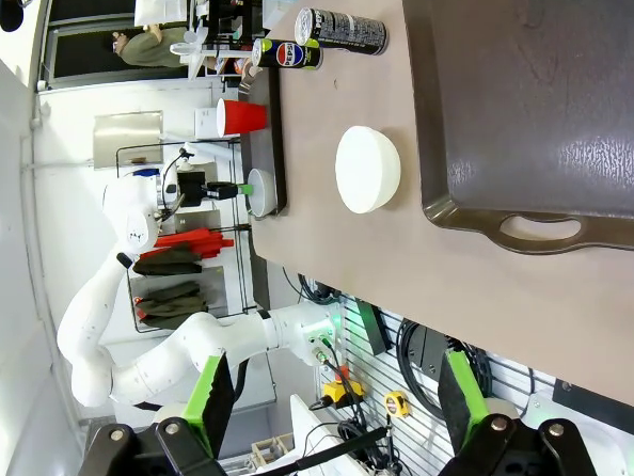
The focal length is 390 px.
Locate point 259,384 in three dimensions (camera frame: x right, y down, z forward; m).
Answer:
(-0.783, 1.977, 4.948)

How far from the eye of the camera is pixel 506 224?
0.334 meters

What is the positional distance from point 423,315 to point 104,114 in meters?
4.118

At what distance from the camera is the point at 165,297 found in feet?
14.111

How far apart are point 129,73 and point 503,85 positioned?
4232 millimetres

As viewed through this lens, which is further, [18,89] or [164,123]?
[164,123]

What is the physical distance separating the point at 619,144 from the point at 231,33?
10.851 ft

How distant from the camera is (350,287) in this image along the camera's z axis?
2.141 feet

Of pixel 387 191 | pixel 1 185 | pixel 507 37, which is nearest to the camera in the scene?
pixel 507 37

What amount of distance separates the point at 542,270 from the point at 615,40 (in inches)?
8.27

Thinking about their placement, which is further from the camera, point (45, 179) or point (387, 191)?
point (45, 179)

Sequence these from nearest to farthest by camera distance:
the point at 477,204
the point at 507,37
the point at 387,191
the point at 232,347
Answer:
the point at 507,37
the point at 477,204
the point at 387,191
the point at 232,347

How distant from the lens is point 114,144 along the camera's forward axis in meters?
3.619

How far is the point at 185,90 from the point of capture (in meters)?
3.822

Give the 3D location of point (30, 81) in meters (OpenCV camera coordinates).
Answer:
(-2.924, -1.617, 2.953)

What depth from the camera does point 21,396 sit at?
102.42 inches

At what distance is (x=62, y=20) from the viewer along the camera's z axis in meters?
3.093

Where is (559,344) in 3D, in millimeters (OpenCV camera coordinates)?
(217, 94, 291)

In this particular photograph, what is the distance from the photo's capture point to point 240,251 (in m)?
4.627

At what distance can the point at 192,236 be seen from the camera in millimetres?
4341

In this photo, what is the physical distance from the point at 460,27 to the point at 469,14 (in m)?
0.018

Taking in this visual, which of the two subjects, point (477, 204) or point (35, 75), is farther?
point (35, 75)

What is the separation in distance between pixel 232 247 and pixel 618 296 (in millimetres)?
4522
